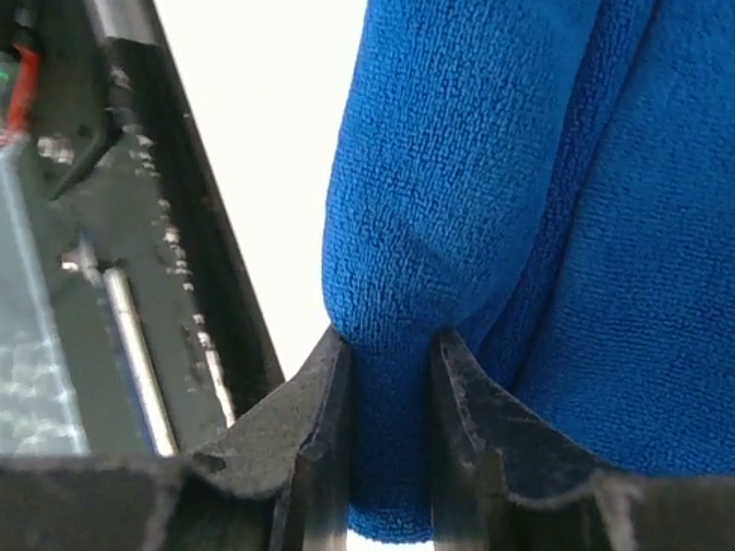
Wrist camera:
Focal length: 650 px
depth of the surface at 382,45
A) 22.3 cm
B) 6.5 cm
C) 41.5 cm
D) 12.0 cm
D
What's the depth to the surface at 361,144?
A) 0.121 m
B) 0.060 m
A
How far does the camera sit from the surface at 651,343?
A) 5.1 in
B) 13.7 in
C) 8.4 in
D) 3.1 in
A
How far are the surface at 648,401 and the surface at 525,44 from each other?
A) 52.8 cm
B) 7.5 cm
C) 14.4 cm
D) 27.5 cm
B
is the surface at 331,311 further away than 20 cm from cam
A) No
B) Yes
A
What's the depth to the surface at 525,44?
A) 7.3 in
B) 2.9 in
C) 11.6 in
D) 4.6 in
D
